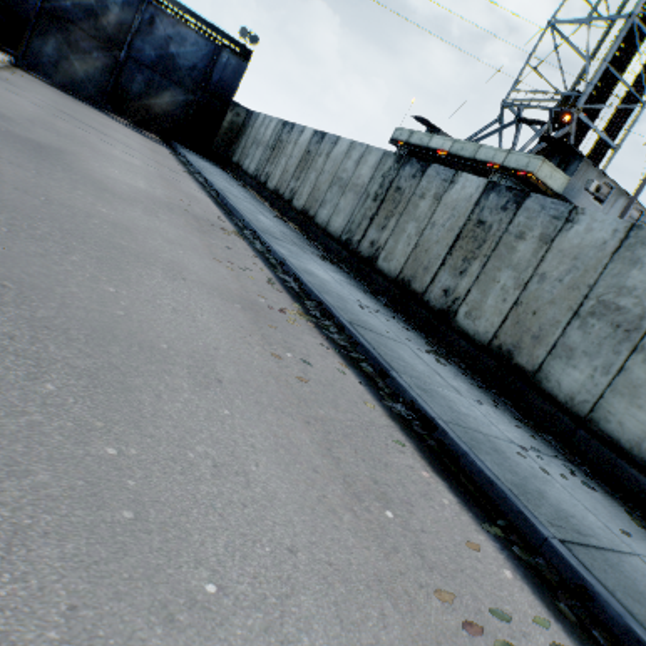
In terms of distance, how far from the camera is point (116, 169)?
40.1 ft

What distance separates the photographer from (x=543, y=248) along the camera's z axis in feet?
31.0

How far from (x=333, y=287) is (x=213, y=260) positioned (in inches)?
122

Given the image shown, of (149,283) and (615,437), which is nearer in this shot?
(149,283)

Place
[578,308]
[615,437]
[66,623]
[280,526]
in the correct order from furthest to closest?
[578,308] → [615,437] → [280,526] → [66,623]

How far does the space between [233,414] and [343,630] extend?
192cm

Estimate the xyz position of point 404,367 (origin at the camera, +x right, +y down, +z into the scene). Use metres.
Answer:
(1.17, 0.64, 7.62)

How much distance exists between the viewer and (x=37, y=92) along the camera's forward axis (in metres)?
18.9

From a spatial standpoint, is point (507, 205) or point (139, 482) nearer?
point (139, 482)

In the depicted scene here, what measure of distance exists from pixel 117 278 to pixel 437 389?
14.3 feet

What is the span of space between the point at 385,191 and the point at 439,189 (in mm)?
2320

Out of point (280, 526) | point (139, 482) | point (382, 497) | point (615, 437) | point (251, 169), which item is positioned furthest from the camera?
point (251, 169)

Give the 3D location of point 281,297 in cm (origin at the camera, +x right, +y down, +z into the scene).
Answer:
(-66, -42, 880)

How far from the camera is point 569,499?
5765 millimetres

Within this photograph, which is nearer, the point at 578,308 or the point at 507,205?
the point at 578,308

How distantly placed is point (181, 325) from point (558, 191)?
21.9 metres

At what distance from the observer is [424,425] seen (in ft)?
20.1

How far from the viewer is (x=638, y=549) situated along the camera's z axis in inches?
211

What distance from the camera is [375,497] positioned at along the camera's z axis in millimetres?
4059

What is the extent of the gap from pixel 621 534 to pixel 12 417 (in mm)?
5771

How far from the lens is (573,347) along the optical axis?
8.28 metres

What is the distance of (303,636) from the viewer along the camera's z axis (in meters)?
2.47

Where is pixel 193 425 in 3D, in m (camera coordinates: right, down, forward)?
(-0.89, 0.72, 3.72)
